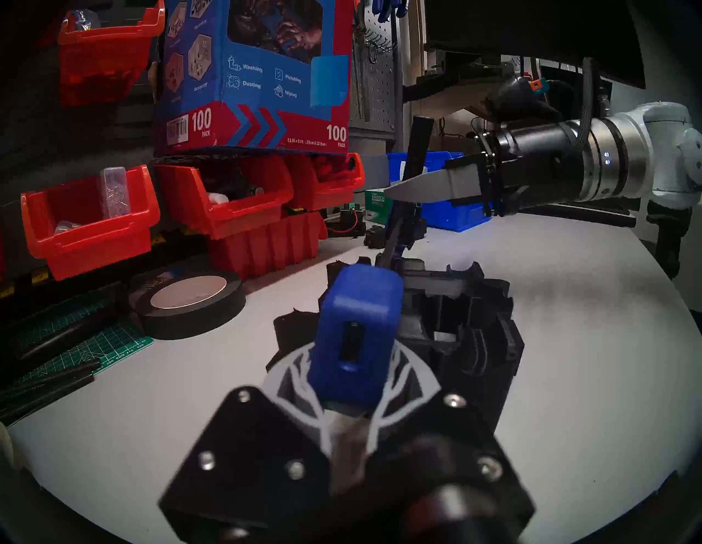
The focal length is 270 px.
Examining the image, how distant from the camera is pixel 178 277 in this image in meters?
0.309

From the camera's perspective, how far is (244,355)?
207 millimetres

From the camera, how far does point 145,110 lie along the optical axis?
296mm

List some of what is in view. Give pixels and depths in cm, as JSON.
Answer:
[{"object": "clamp", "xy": [356, 338], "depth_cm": 8.6}]

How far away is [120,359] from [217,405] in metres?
0.119

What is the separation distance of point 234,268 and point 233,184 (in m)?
0.116

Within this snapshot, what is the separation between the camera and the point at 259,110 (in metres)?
0.225

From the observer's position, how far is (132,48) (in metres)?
0.165

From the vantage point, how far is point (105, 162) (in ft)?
0.927

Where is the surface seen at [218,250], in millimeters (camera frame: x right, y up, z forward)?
(-175, 30, 341)

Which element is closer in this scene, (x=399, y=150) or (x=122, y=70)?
(x=122, y=70)

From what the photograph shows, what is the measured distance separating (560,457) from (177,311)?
0.298 metres

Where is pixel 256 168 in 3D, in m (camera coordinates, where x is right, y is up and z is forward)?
(-0.109, 0.122, 0.300)

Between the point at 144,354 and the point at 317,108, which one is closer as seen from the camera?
the point at 144,354

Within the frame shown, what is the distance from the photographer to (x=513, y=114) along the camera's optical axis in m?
0.206

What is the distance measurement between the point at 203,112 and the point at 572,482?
353 millimetres

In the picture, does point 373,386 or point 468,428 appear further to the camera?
point 373,386

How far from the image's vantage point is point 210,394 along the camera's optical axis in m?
0.170
